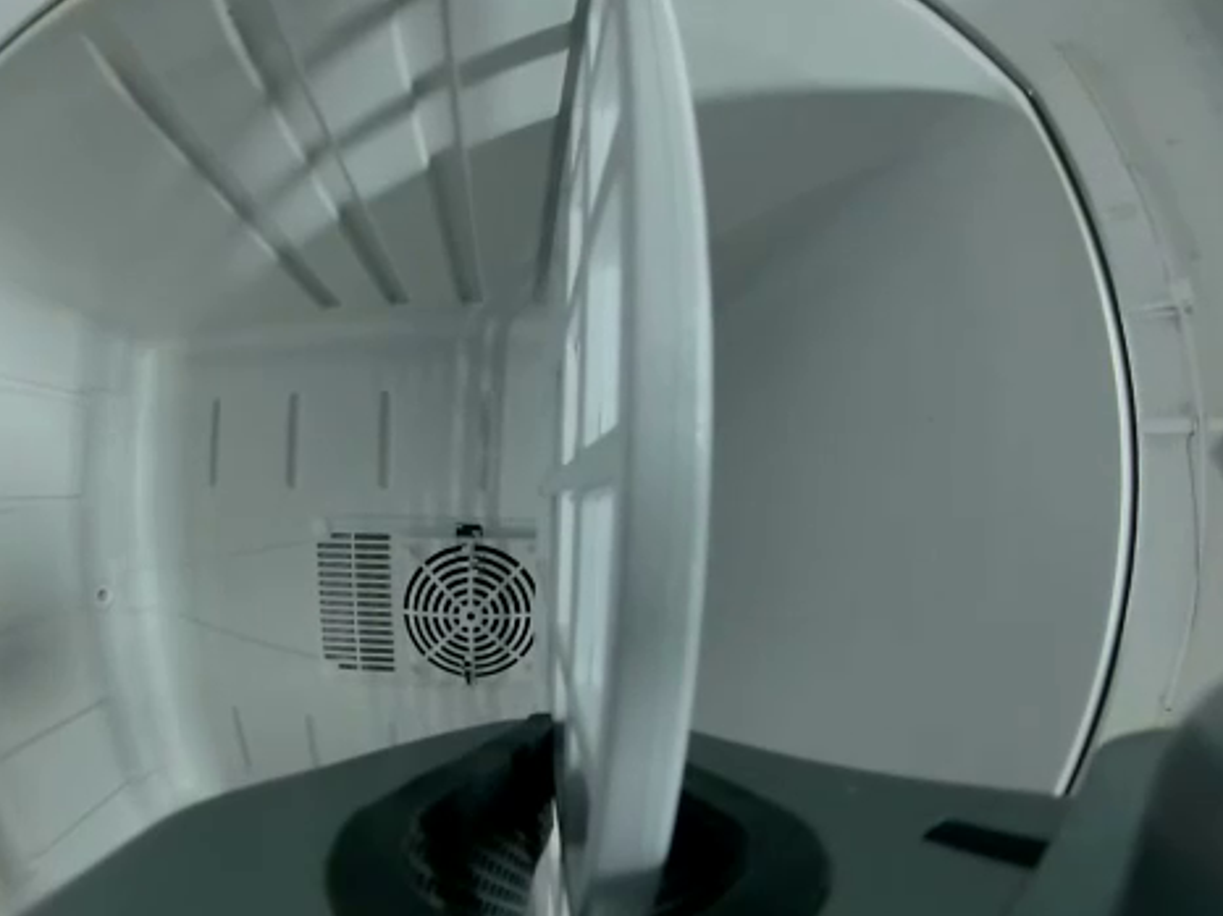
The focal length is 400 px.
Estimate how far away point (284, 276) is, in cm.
15.9
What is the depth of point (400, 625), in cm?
23.2
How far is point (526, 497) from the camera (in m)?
0.232
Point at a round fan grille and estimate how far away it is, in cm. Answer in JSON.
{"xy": [471, 607], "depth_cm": 22.4}
